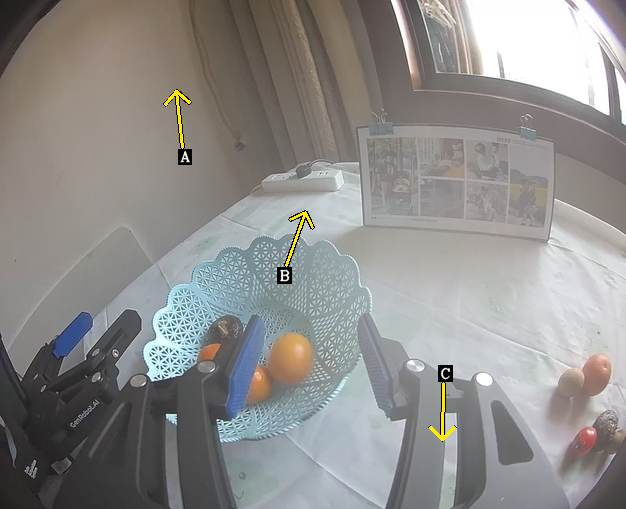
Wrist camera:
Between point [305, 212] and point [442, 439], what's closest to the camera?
point [442, 439]
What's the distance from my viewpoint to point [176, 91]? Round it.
around 53 cm
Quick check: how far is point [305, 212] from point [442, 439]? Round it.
around 39 cm
